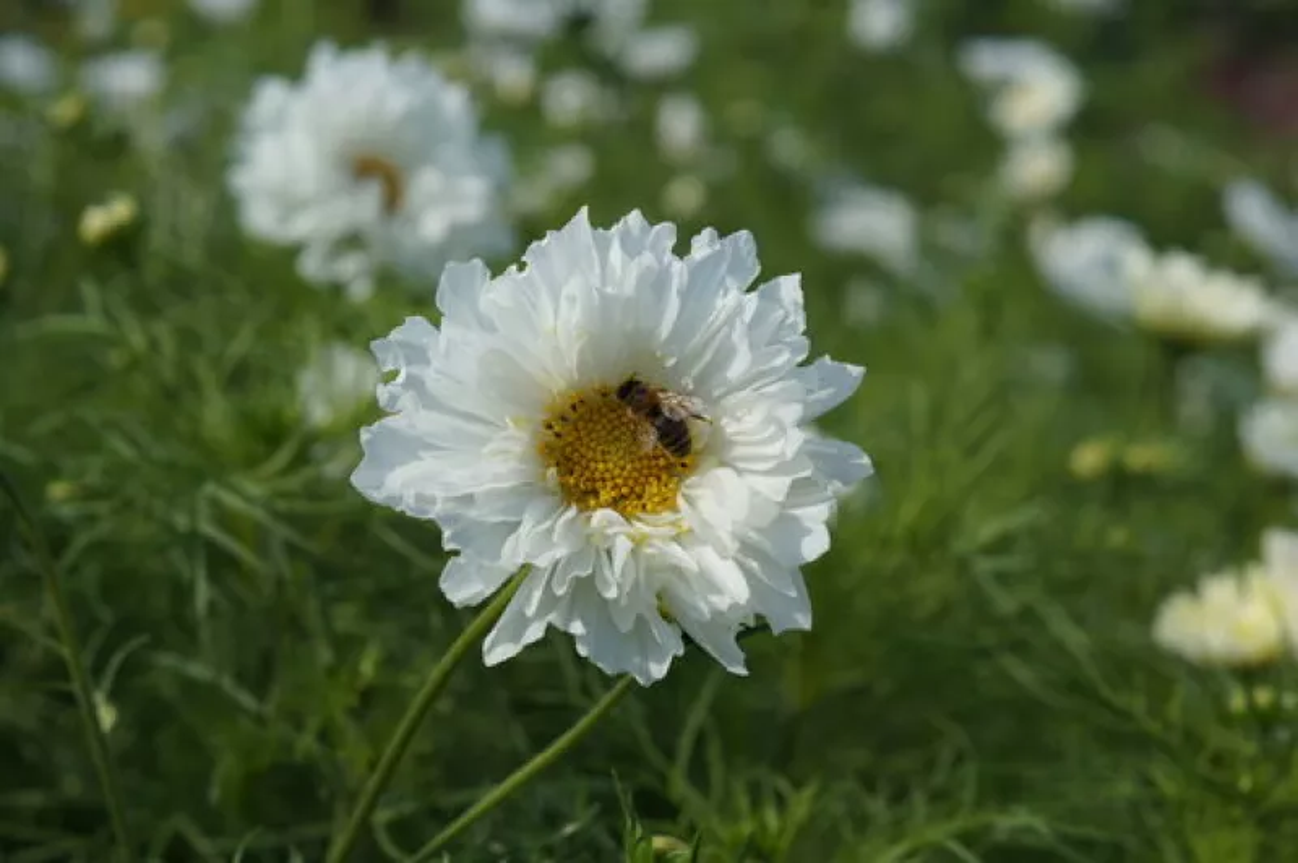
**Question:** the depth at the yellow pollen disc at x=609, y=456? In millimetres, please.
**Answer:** The camera is 358 millimetres from the yellow pollen disc at x=609, y=456.

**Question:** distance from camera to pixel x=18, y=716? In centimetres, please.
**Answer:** It's 47.6 centimetres away.

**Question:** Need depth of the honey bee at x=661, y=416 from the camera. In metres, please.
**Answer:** Its depth is about 0.357 metres.

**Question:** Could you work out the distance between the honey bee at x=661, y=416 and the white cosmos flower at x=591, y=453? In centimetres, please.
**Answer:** approx 1.1 centimetres

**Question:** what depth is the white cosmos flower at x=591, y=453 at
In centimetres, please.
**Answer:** Close to 36.0 centimetres.

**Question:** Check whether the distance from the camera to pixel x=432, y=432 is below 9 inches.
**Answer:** no

